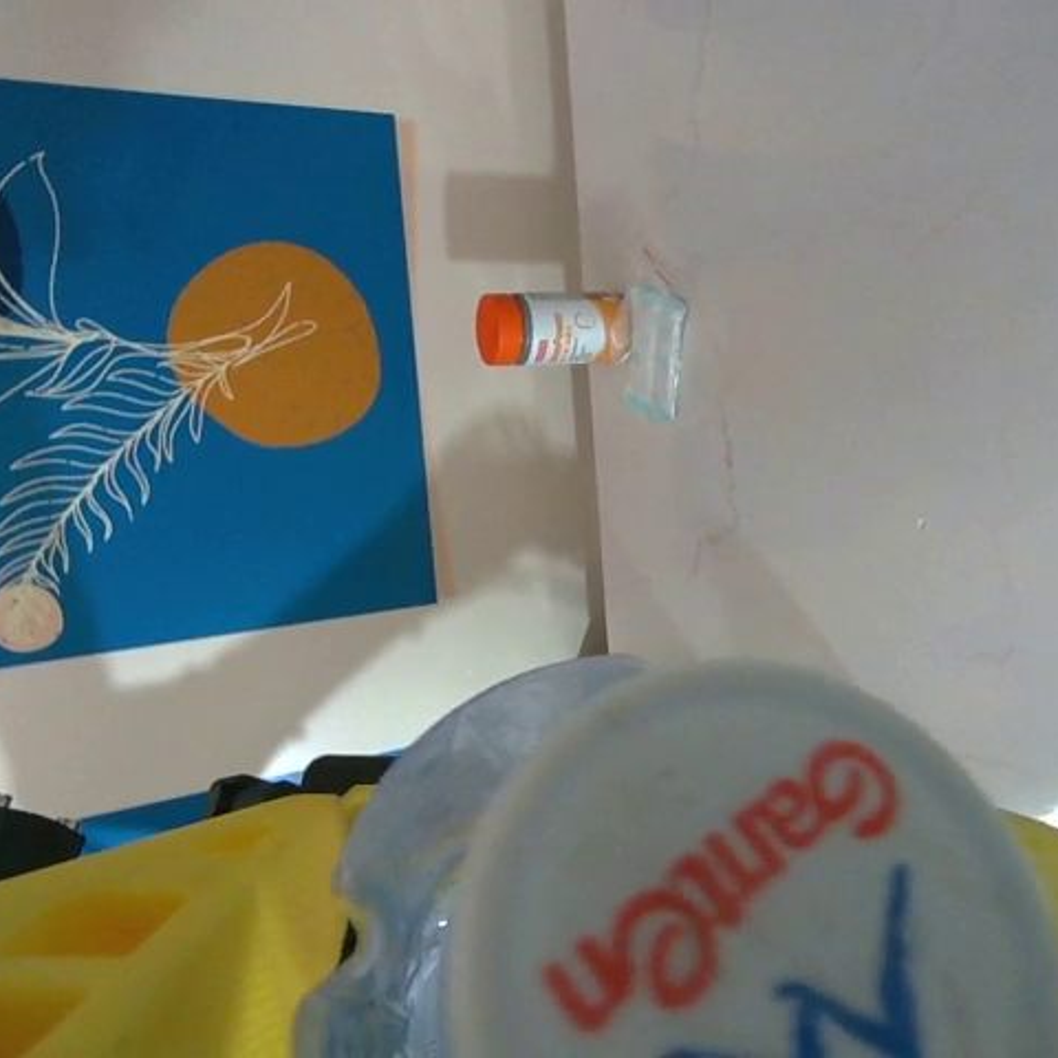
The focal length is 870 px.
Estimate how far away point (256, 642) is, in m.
0.692
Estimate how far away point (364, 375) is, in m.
0.717
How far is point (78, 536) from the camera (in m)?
0.633
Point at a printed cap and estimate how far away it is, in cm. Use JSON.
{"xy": [770, 882], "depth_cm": 5.5}
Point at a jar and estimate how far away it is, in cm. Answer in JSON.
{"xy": [547, 331], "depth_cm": 61.7}
